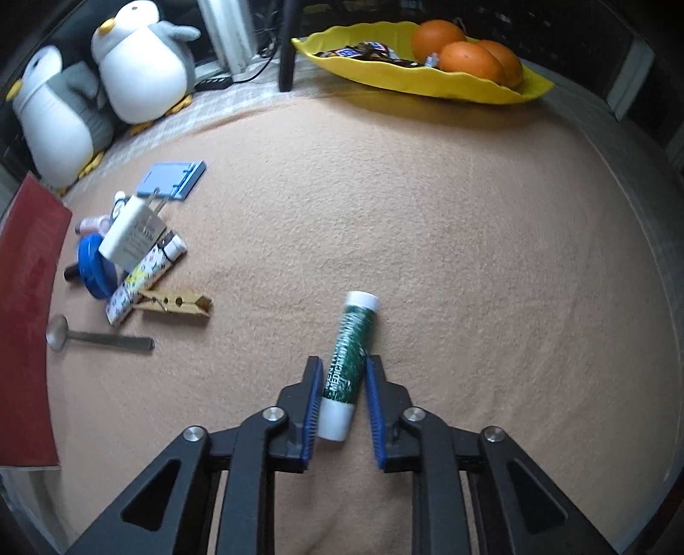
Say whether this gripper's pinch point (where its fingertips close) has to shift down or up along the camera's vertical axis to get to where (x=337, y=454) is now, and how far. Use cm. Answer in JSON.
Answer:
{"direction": "down", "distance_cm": 4.2}

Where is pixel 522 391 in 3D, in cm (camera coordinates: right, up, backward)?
(10.2, -5.4, -11.7)

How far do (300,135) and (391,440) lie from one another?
0.217m

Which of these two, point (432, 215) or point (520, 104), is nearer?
point (432, 215)

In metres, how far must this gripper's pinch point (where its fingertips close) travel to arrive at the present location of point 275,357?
0.037

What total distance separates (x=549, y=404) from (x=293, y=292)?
168 mm

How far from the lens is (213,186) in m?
0.173

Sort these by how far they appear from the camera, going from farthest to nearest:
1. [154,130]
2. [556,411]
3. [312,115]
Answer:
[154,130] → [312,115] → [556,411]

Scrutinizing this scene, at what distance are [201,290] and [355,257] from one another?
9.6 cm

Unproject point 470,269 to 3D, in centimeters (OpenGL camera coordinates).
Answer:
(7.5, 1.6, -14.2)

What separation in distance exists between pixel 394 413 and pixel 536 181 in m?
0.220

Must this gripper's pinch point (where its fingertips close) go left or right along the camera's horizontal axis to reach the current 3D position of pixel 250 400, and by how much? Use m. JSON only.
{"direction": "left", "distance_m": 0.050}

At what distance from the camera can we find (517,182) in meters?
0.164

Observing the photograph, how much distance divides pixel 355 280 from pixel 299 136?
5.35 inches

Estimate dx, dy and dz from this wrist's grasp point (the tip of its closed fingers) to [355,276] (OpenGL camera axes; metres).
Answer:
(0.005, 0.047, -0.015)

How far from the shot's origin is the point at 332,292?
0.464 feet

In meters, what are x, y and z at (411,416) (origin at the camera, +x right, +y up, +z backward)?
(0.021, -0.037, -0.073)

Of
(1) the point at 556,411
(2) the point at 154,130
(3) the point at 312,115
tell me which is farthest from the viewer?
(2) the point at 154,130

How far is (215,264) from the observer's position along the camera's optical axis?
15.1cm

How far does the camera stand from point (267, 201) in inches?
6.47

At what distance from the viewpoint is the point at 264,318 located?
139 mm

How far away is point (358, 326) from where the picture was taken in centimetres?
11.9

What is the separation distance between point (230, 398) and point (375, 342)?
8.4 cm

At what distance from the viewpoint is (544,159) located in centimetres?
17.5

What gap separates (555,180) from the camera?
166 mm

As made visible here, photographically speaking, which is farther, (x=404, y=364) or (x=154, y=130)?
(x=154, y=130)
